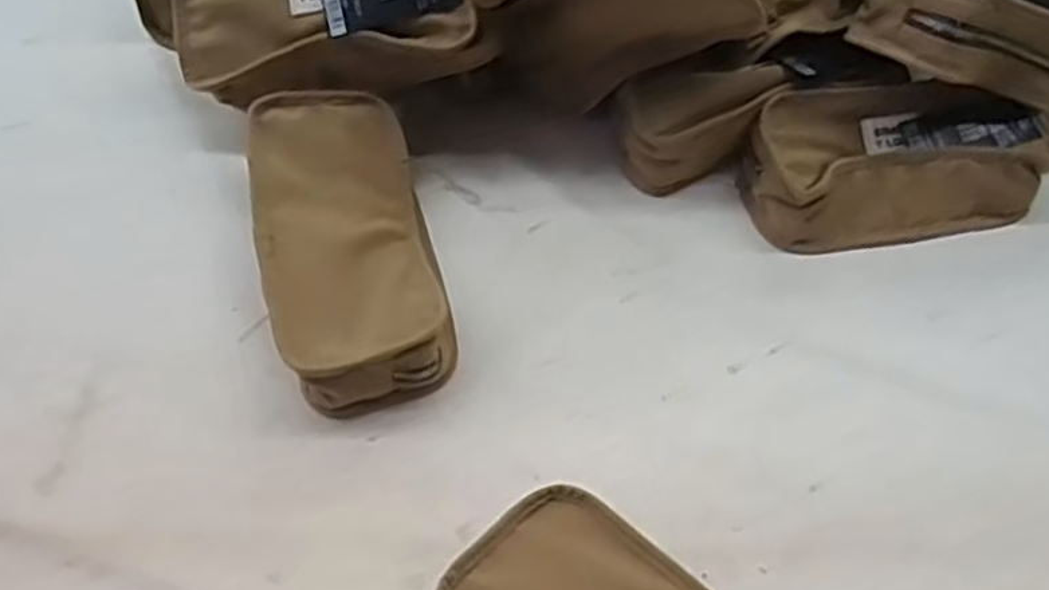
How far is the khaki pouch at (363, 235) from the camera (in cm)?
51.2
